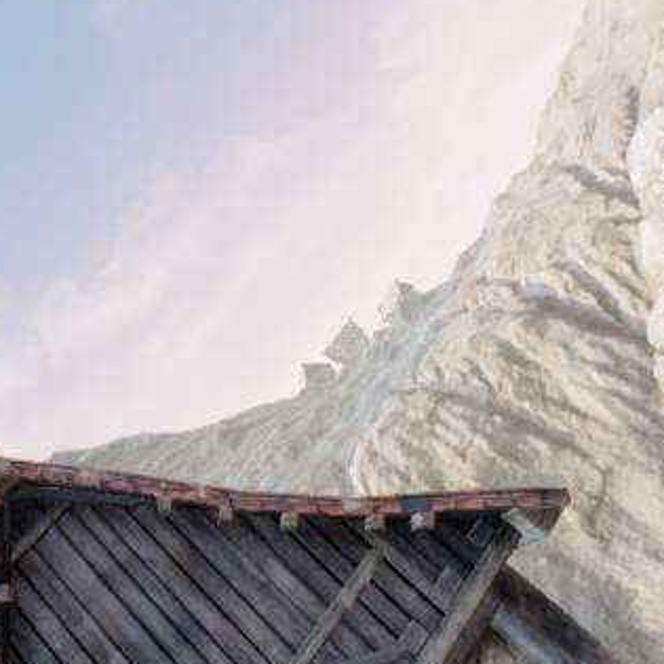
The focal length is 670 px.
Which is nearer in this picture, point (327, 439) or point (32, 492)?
point (32, 492)

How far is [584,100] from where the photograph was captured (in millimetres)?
59972

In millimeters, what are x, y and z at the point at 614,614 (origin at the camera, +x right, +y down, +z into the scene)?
(9651, 9680, 29150)

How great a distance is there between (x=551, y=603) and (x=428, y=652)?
1001 mm

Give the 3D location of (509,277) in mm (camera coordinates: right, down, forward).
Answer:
(12391, -4592, 52941)

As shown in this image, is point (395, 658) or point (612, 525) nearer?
point (395, 658)

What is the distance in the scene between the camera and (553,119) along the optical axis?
3012 inches

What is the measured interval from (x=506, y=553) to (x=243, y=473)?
7154 cm

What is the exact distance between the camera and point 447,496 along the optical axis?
197 inches

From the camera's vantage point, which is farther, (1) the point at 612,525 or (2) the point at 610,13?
(2) the point at 610,13

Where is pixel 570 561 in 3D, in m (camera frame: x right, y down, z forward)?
(9.12, 8.81, 32.04)

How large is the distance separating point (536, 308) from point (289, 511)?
42421 mm

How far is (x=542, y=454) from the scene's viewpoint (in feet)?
121

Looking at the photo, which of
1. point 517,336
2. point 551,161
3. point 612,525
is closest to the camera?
point 612,525

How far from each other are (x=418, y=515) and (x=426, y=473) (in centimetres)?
3806

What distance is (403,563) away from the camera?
508 cm

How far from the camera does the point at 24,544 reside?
15.3 feet

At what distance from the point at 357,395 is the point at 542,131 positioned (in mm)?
37234

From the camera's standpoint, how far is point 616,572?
30.2 metres

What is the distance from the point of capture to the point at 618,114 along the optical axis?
159ft

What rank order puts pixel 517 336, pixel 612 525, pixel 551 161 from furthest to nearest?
pixel 551 161 > pixel 517 336 > pixel 612 525

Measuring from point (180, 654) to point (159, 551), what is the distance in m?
0.61

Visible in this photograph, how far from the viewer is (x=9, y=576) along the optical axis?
4.55m
